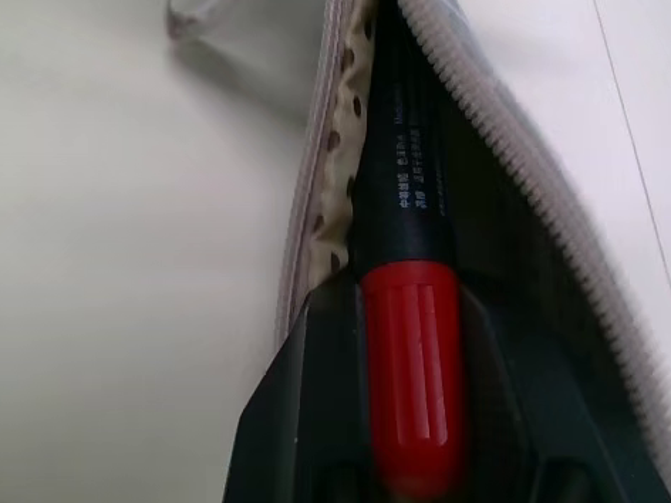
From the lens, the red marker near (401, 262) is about 3.2 inches away.
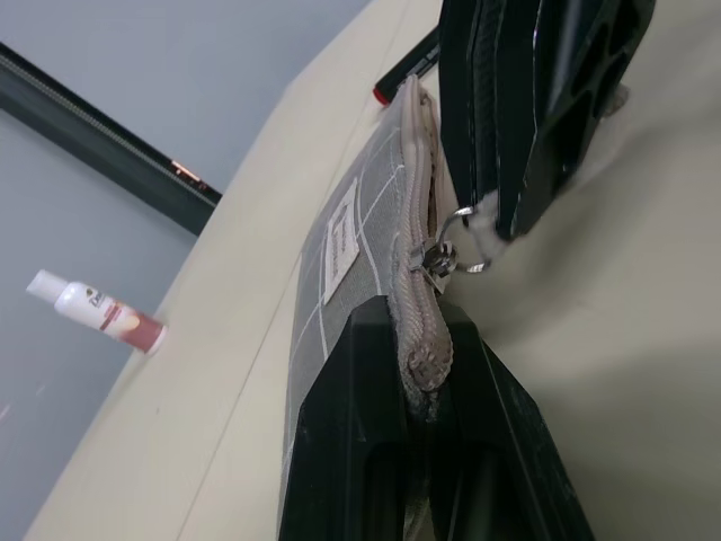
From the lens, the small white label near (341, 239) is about 6.1 inches away.
